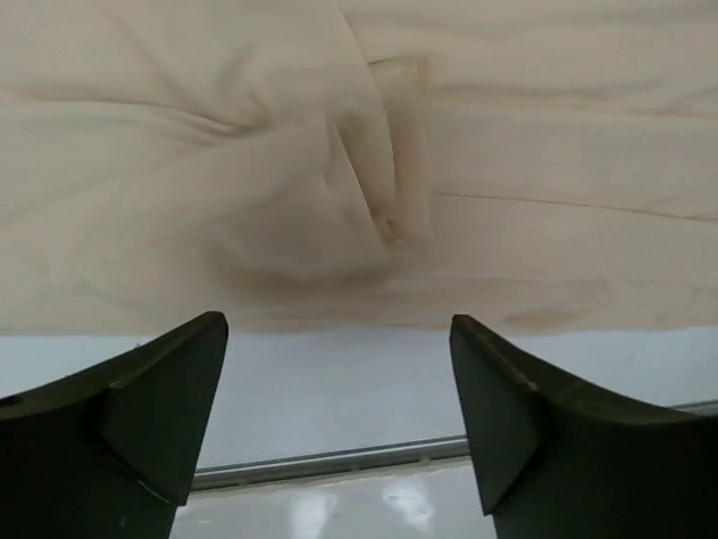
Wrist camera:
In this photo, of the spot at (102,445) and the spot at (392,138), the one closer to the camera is the spot at (102,445).
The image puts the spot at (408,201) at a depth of 25.1 centimeters.
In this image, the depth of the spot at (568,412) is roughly 6.9 centimeters.
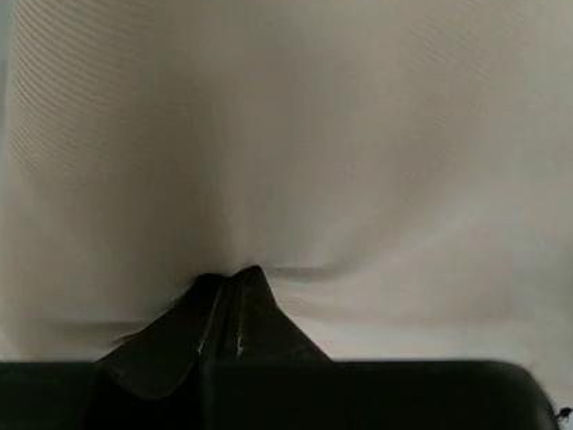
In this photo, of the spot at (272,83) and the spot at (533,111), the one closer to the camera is the spot at (272,83).
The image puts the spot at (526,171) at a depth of 13.2 centimeters.
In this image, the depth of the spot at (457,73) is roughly 10.8 centimeters.
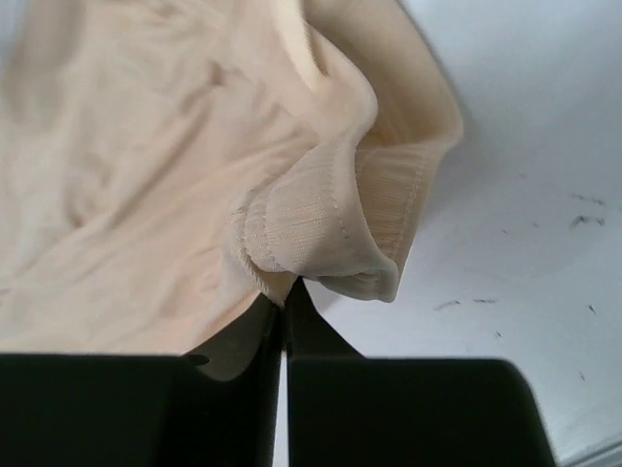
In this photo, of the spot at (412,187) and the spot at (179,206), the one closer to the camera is the spot at (412,187).
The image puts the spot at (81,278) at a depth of 33.0 centimeters.
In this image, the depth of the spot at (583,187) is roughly 19.9 centimeters.
